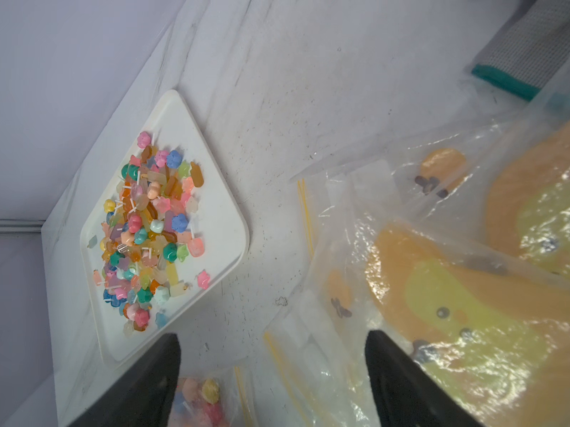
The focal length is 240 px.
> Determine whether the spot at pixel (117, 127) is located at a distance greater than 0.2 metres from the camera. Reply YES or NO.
YES
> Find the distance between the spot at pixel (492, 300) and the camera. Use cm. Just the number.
13.7
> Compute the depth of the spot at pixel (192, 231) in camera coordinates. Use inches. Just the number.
12.0
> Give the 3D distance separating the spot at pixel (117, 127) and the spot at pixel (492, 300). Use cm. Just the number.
56.8
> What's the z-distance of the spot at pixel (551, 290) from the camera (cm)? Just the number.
12.7
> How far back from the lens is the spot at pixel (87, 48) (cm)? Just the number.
37.0
